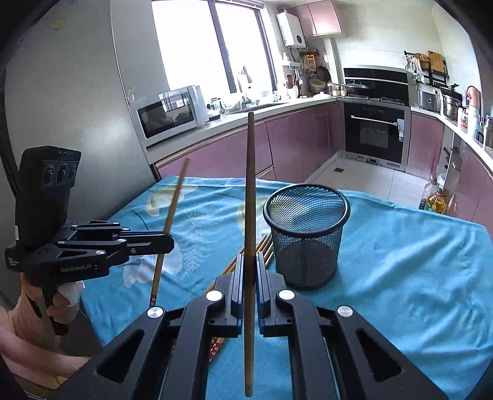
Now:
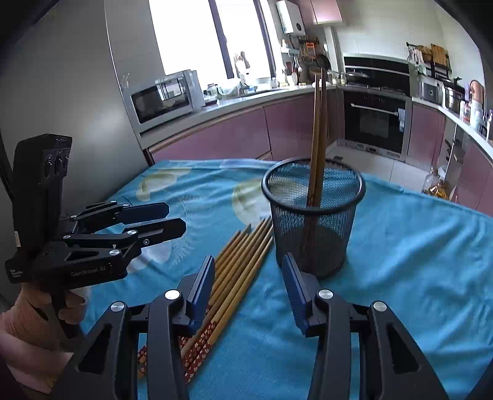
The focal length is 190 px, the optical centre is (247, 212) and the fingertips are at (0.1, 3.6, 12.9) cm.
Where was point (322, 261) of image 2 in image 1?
[314, 273]
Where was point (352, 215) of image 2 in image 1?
[340, 234]
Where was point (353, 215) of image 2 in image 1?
[340, 234]
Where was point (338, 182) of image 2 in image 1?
[328, 204]
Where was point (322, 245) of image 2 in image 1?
[314, 259]
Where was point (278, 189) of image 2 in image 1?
[278, 208]
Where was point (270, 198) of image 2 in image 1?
[269, 222]
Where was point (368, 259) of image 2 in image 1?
[357, 271]
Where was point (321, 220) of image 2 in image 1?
[312, 239]
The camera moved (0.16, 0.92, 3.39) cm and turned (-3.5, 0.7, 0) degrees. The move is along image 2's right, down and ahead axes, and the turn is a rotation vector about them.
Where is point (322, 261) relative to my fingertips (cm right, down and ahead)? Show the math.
Match in image 1: (314, 273)
Lens distortion: small
Corrected for the turn = (314, 273) rotated by (3.5, -0.7, 0) degrees = (310, 260)
Parallax in x = 310 - 322 = -12 px
Pixels from centre = 310 - 247 = 63 px
Depth = (focal length · move right - pixels from centre · move ahead) / parallax = (190 · 0.16 - 63 · 3.39) / (-12) = (30.4 - 213.57) / (-12) = -183.17 / (-12) = 15.3 cm
Right of the camera ≈ 6.6 cm
Down from the camera ≈ 4.3 cm
Offset = (right, down, depth) - fingertips = (6.6, 4.3, 15.3) - (0.1, 3.6, 12.9) = (6.5, 0.7, 2.4) cm
If I closed now, would that point be between the fingertips? no
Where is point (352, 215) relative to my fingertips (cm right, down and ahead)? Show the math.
Match in image 1: (340, 234)
Lens distortion: too large to triangulate
Depth ≈ 14.1 cm
Right of the camera ≈ 8.8 cm
Down from the camera ≈ 0.2 cm
Offset = (right, down, depth) - fingertips = (8.8, 0.2, 14.1) - (0.1, 3.6, 12.9) = (8.7, -3.4, 1.2) cm
If I closed now, would that point be between the fingertips? no
